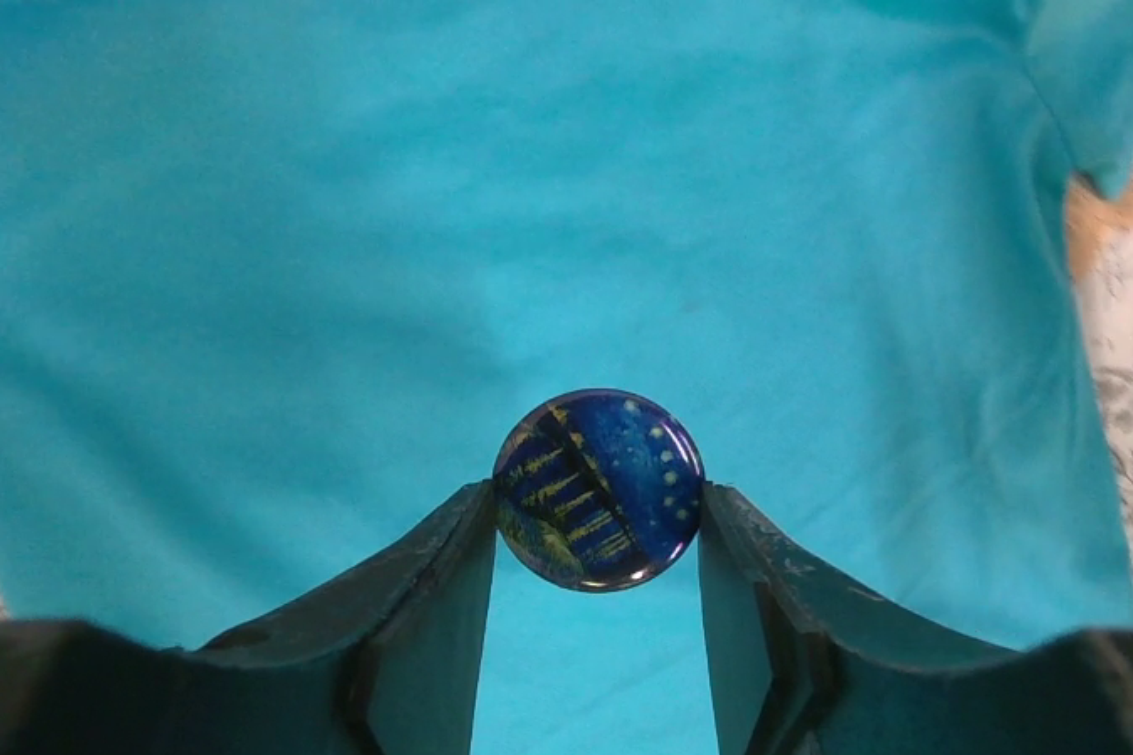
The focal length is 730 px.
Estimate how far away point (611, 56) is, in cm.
25.2
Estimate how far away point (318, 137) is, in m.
0.227
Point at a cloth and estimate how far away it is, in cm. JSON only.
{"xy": [405, 253], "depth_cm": 23.9}
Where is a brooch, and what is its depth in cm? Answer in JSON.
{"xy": [600, 488], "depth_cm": 14.0}
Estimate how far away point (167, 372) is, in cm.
22.1
